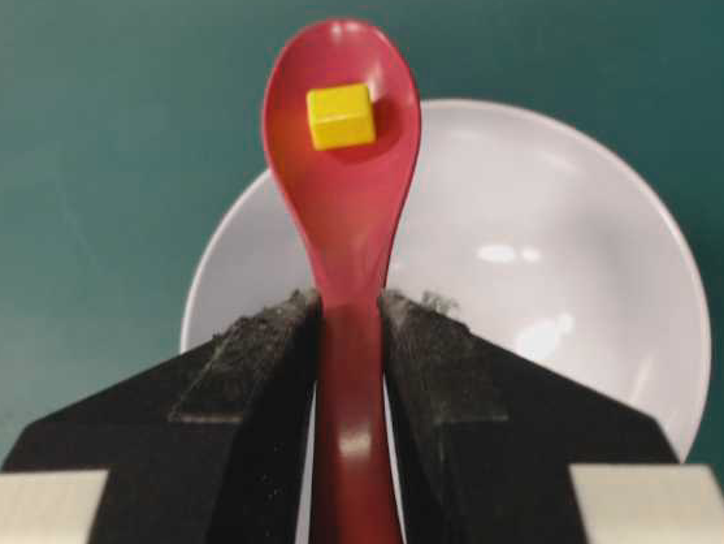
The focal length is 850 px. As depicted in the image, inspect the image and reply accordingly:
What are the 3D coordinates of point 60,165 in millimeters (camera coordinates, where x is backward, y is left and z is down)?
(-376, 134, -47)

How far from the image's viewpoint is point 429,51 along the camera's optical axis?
0.368 m

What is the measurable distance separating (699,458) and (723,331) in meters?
0.047

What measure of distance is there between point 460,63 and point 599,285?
0.131m

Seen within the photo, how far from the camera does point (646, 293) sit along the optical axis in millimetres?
257

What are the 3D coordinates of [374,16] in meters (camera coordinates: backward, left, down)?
(-0.381, -0.006, -0.114)

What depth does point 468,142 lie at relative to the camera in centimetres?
28.6

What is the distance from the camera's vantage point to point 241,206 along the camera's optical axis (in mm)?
269

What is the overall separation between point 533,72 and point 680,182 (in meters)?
0.077

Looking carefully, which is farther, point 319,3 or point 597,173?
point 319,3

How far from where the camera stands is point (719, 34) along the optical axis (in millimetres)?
348

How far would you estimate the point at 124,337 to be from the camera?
336 millimetres

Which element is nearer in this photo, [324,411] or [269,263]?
[324,411]

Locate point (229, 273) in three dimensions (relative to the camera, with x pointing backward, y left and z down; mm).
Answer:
(-273, 43, 1)

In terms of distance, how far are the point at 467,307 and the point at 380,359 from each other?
0.150 meters

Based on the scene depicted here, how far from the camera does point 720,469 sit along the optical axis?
0.279 m

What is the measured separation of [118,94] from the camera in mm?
387

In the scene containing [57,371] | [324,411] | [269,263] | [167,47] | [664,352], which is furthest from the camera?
[167,47]

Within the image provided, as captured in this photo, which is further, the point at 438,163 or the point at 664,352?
the point at 438,163

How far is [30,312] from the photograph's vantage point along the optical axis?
0.347 metres

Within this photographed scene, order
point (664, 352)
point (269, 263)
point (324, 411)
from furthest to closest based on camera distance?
point (269, 263) > point (664, 352) > point (324, 411)

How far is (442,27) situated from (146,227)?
6.08 inches
